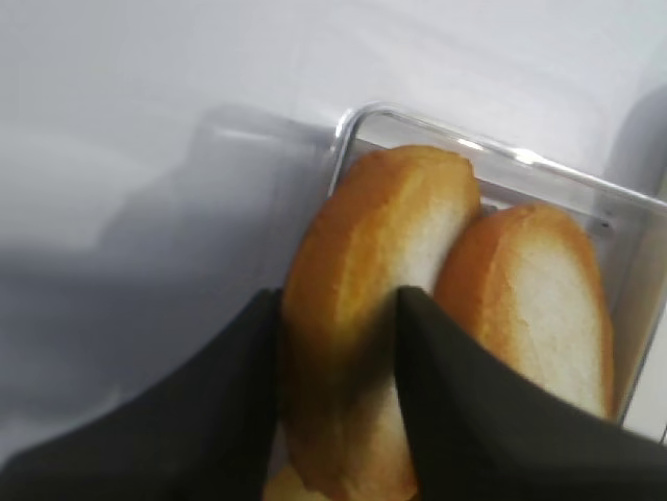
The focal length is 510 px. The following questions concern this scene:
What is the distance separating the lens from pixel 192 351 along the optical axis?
0.171 meters

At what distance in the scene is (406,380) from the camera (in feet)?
0.347

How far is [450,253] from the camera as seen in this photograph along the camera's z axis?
13.1cm

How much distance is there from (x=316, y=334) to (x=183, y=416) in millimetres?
39

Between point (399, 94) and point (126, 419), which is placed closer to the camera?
point (126, 419)

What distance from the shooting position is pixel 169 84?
156 mm

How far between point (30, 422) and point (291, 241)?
3.92 inches

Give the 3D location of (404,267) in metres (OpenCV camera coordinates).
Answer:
(0.016, 0.009, 0.114)

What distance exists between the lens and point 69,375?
163 millimetres

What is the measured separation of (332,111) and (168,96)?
2.03 inches

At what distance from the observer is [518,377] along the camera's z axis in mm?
78

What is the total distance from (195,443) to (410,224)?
0.069 m

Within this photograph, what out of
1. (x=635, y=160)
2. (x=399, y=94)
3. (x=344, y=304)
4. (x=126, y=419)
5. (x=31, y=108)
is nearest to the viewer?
(x=126, y=419)

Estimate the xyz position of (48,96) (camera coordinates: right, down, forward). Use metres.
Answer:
(-0.083, -0.038, 0.149)

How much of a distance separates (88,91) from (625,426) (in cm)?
24.2

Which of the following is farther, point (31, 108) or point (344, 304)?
point (31, 108)

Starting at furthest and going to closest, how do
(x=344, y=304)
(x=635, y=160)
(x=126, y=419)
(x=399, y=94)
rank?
(x=635, y=160)
(x=399, y=94)
(x=344, y=304)
(x=126, y=419)

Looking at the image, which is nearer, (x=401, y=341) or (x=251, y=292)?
(x=401, y=341)

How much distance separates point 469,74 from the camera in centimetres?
17.8

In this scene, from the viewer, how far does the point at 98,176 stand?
156 millimetres

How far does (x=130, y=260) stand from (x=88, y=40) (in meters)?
0.066

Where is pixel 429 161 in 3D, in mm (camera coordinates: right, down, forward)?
(22, -15, 120)

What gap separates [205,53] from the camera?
157mm
